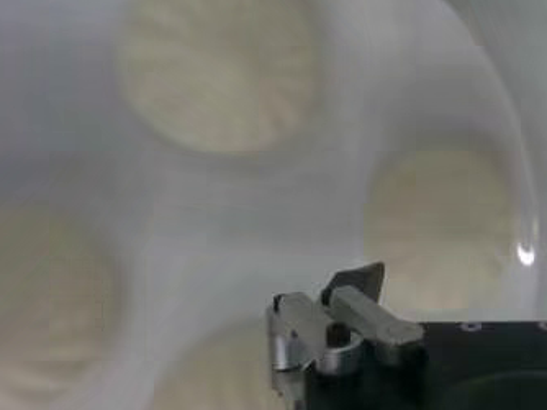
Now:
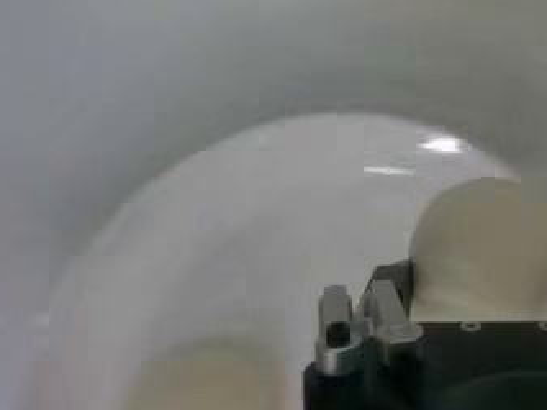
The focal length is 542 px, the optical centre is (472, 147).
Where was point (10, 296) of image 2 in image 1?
out of view
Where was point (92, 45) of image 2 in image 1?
out of view
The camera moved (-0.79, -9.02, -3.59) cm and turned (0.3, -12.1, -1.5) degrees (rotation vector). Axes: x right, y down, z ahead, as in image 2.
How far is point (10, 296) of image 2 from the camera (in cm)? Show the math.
In image 1: out of view, so can't triangulate
Depth by eye ≈ 25.3 cm
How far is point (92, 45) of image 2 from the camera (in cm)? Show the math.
In image 1: out of view, so can't triangulate
Depth by eye ≈ 26.2 cm
